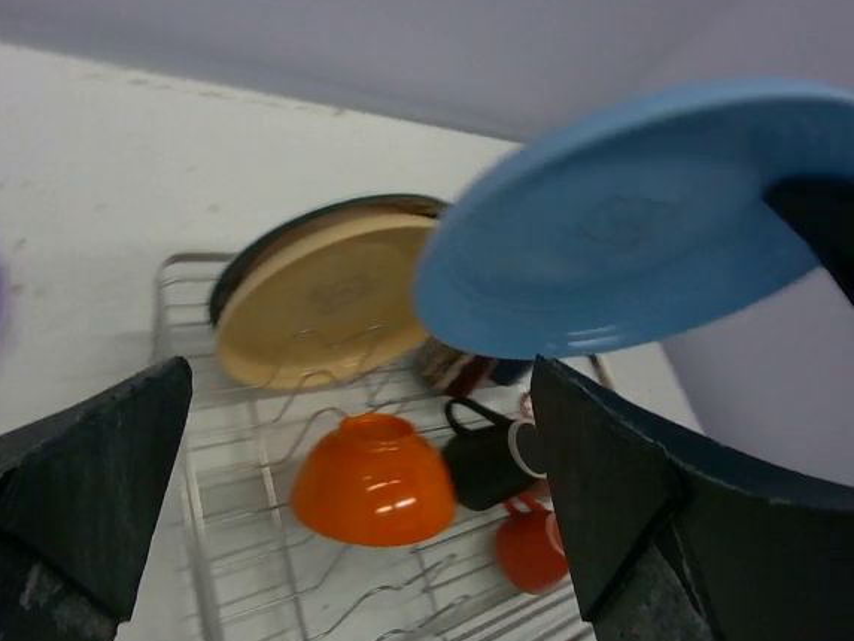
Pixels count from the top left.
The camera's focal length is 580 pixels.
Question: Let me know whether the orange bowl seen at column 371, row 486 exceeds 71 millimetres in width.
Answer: Yes.

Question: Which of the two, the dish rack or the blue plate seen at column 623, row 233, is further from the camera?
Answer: dish rack

